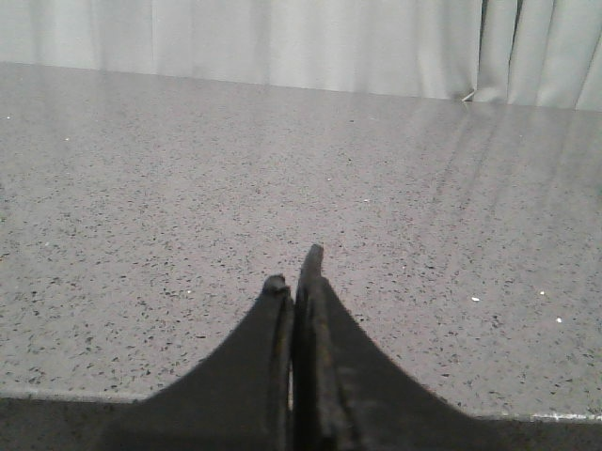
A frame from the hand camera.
**How far into the scene is the surface at column 403, row 391, counting from the camera?**
7.0cm

**Need depth of the surface at column 293, row 326 from the camera.**
11.2cm

**Which is further into the scene, the surface at column 197, row 408 or the surface at column 482, row 303?**
the surface at column 482, row 303

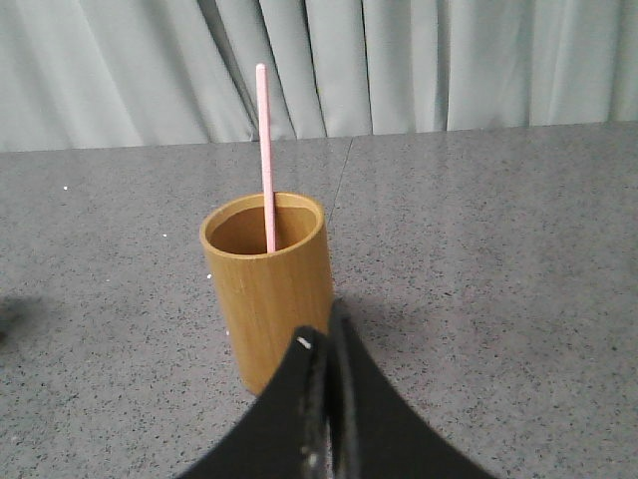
**How far into the scene is the surface at column 143, row 23, counting from the camera?**
70.8cm

**Need depth of the surface at column 252, row 172 from the camera.**
69.1cm

**Which is further into the scene, the surface at column 343, row 273 or the surface at column 345, row 422?**
the surface at column 343, row 273

